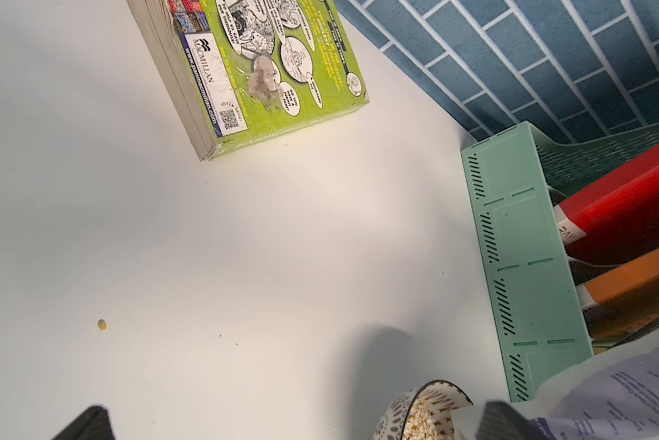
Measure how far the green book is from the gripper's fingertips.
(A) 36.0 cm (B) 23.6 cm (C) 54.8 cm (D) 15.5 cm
(B) 23.6 cm
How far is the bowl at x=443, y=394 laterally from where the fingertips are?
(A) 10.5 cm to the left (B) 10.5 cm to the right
(B) 10.5 cm to the right
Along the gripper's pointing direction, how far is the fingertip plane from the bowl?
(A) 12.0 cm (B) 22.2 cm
(A) 12.0 cm
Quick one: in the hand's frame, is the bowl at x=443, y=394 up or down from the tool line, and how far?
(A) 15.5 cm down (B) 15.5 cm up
(A) 15.5 cm down
